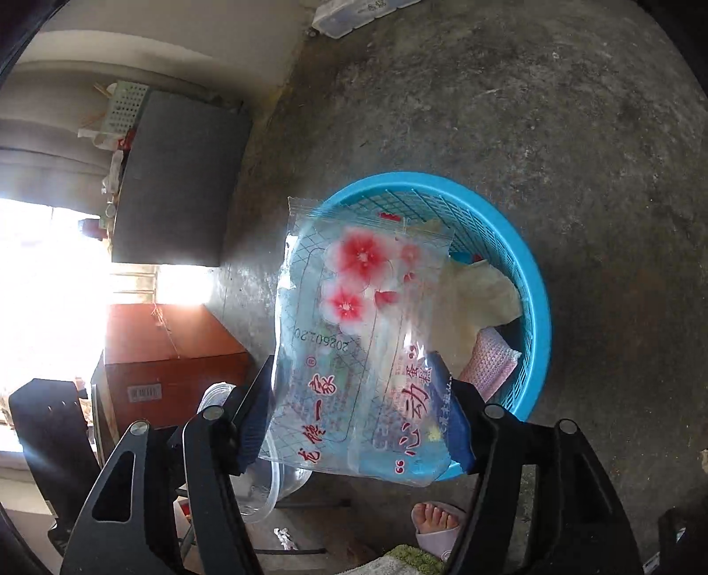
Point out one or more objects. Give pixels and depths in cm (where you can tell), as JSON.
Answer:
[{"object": "clear flower-printed bag", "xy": [354, 309]}, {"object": "dark cabinet", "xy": [176, 176], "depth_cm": 68.1}, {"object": "brown box", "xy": [173, 354], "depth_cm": 60.7}]

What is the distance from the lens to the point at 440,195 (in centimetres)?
17.8

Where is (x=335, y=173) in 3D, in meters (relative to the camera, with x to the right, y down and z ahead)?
(-0.037, -0.257, 0.543)

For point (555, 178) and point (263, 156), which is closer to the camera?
point (555, 178)

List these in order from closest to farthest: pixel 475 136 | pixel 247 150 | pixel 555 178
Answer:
pixel 555 178, pixel 475 136, pixel 247 150

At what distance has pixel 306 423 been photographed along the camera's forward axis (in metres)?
0.093

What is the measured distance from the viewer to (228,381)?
73.0 cm

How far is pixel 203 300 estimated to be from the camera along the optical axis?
3.358ft

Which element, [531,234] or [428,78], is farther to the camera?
[428,78]

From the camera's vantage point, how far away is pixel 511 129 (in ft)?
1.018

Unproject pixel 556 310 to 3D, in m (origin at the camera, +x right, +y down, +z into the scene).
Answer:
(0.269, 0.023, 0.286)

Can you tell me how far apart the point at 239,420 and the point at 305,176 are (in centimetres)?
62.4

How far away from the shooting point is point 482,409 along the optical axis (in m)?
0.076

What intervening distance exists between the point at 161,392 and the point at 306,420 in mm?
719

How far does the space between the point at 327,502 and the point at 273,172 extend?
0.872 metres

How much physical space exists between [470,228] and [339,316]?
166 millimetres

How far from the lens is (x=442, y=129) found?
1.268 ft

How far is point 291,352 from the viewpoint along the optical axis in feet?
0.330
